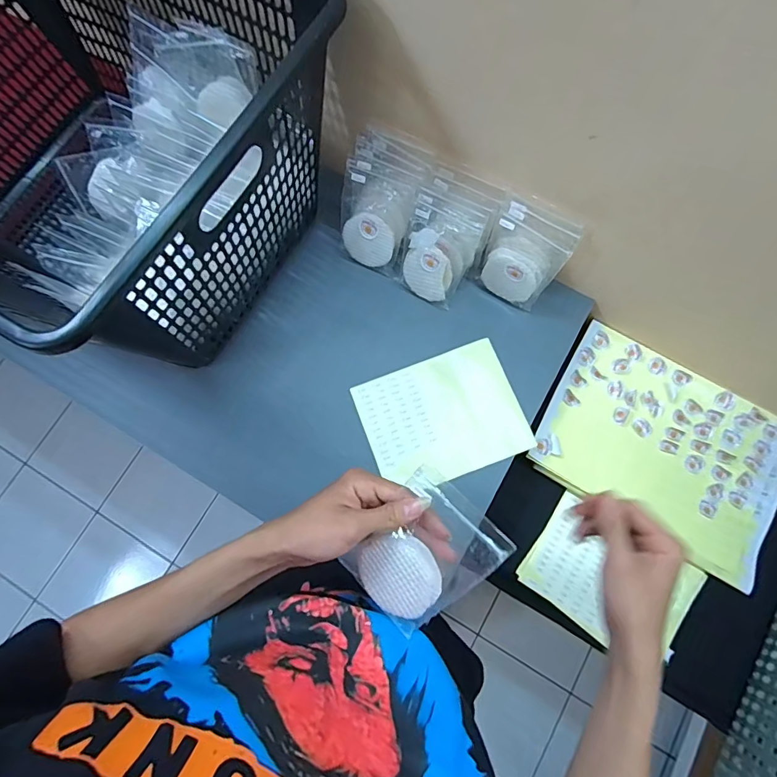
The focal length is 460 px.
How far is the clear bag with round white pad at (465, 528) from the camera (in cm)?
40.7
